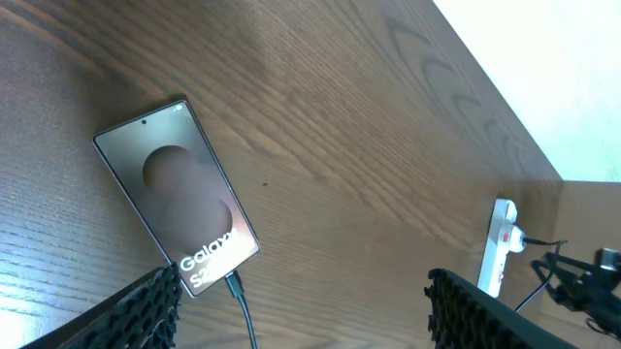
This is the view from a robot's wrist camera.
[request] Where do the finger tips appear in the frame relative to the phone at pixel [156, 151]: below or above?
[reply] below
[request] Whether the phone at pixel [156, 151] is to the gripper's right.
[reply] no
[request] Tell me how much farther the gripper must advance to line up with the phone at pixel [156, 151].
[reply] 16.8cm
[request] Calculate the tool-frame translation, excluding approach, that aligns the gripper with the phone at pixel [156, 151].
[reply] left by 12.8cm, down by 2.4cm
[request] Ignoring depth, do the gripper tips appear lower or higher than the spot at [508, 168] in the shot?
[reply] lower
